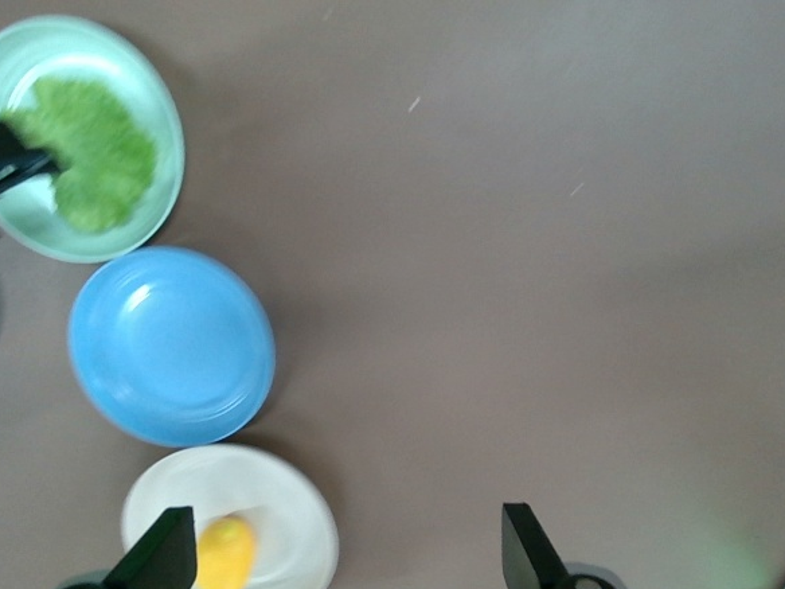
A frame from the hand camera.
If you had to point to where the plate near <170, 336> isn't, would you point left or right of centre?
right
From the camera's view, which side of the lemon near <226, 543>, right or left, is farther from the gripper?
left
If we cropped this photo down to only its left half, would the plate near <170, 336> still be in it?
yes
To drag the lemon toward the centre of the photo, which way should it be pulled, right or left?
right
